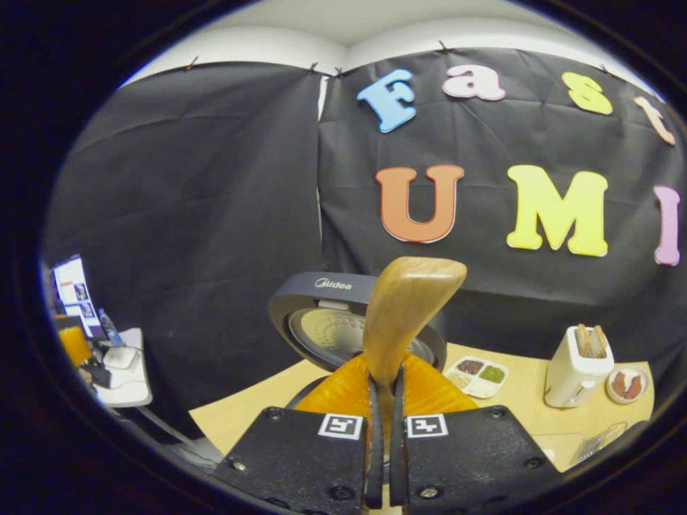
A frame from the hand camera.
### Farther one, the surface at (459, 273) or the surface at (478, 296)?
surface at (478, 296)

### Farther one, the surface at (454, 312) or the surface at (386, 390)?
surface at (454, 312)

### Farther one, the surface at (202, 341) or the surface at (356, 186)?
surface at (202, 341)

